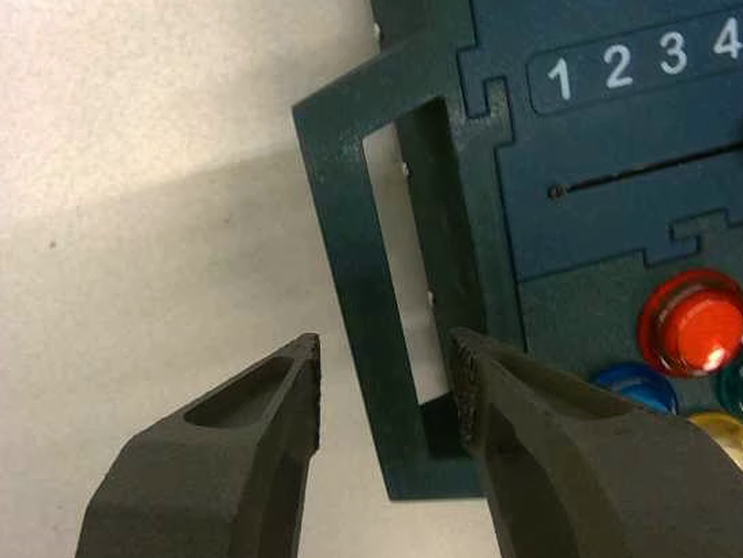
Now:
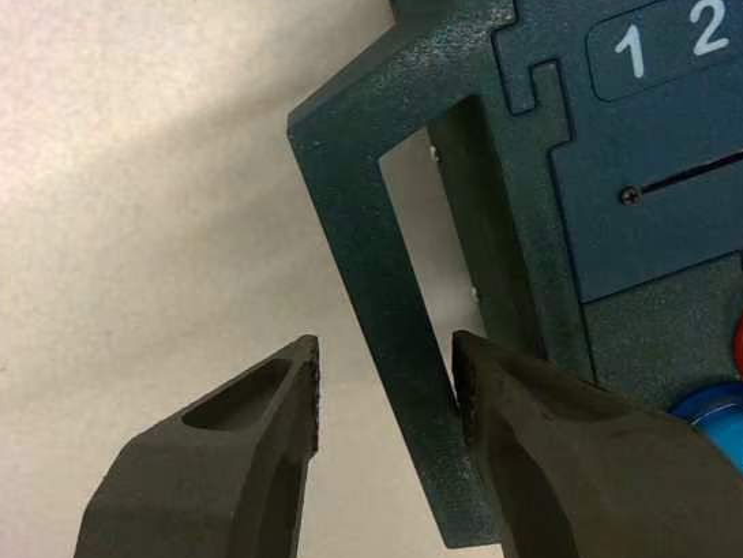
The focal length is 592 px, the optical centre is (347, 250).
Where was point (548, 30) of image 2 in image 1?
moved
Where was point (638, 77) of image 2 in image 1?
moved
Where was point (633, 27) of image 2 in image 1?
moved
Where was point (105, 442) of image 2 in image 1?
[296, 312]
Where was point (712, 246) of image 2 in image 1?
moved
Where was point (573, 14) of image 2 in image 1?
moved
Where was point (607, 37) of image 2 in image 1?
moved
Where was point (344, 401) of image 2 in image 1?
hidden
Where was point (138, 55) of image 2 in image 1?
out of view
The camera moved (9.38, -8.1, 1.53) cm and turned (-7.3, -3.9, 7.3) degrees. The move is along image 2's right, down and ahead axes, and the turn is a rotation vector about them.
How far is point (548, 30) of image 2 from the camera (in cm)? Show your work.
Match in image 1: it moved, so can't triangulate
Depth ≈ 10.6 cm
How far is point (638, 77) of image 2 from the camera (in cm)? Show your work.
Match in image 1: it moved, so can't triangulate
Depth ≈ 11.0 cm
